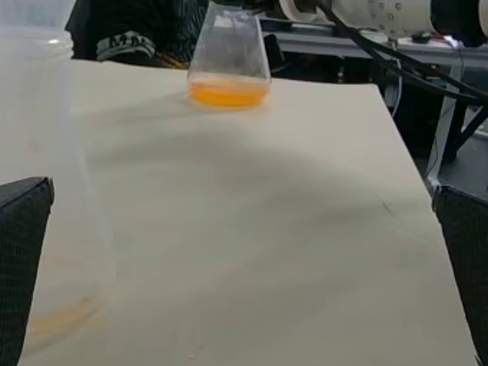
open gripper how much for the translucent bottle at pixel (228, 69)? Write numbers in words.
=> Seven centimetres
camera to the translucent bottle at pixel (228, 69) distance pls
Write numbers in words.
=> Fifty-six centimetres
